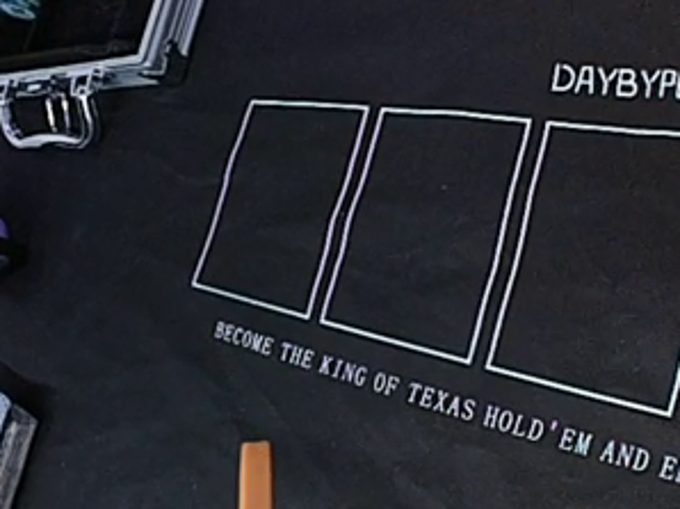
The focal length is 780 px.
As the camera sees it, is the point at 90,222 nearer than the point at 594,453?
No

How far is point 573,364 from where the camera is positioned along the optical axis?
0.850ft

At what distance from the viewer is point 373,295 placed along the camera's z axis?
12.21 inches

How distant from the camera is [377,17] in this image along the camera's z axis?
0.345 meters

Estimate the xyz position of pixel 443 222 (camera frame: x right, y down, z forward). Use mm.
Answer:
(40, -12, 301)

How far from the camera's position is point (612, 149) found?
0.269 m

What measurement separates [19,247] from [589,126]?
0.336 meters

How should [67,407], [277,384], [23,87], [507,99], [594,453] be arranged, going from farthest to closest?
[23,87], [67,407], [277,384], [507,99], [594,453]

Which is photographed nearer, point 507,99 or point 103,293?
point 507,99

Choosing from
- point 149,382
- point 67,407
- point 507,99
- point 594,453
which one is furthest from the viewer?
point 67,407

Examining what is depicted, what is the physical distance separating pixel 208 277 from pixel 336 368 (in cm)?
8.7

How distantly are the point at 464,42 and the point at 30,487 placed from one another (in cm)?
32.4

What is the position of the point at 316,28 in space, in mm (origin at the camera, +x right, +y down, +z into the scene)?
(-10, -109, 365)

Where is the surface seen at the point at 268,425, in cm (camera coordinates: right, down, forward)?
(-3.0, 7.2, 32.1)

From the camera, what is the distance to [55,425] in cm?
39.7

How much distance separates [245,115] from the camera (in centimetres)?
37.5

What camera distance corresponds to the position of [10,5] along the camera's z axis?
19.16 inches

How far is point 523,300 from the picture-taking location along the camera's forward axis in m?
0.275

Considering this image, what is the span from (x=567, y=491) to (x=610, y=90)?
0.144 m

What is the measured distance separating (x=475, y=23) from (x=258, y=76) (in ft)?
0.383

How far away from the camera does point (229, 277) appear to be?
1.163 feet

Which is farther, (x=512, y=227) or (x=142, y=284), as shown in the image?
(x=142, y=284)

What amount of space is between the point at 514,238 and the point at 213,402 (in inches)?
5.99
